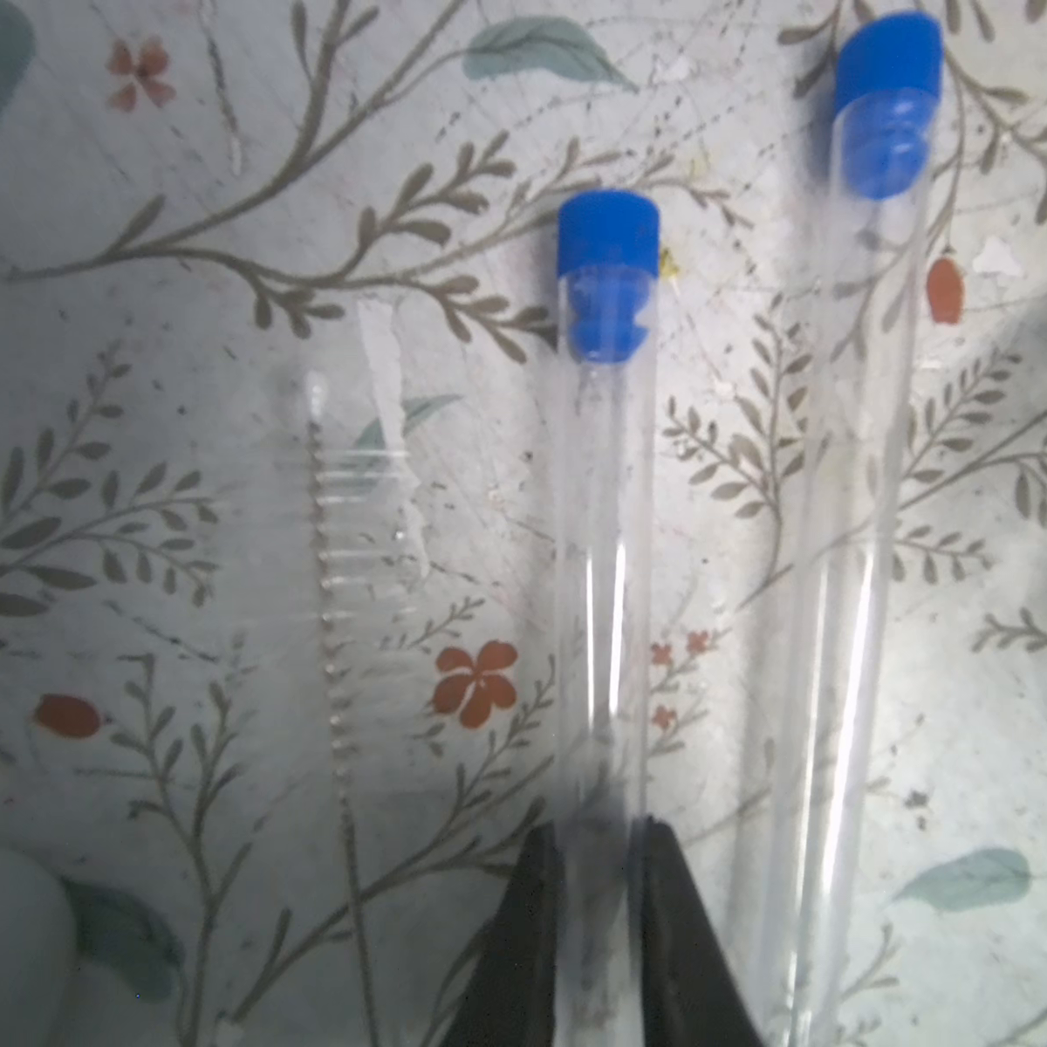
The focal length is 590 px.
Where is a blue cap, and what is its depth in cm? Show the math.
Location: (591, 242)
Endpoints: (559, 233), (659, 234)
Apparent size = √((659 - 559)² + (234 - 233)²) = 100 px
True size ≈ 1.4 cm
Depth = focal length · true size / apparent size = 590 · 1.4 / 100 = 8.3 cm
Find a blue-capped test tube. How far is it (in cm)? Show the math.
Location: (591, 906)
Endpoints: (555, 616), (648, 618)
Apparent size = √((648 - 555)² + (618 - 616)²) = 93 px
True size ≈ 1.5 cm
Depth = focal length · true size / apparent size = 590 · 1.5 / 93 = 9.5 cm
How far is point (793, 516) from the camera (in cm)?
10.1
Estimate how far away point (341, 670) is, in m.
0.095
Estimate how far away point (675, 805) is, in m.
0.100
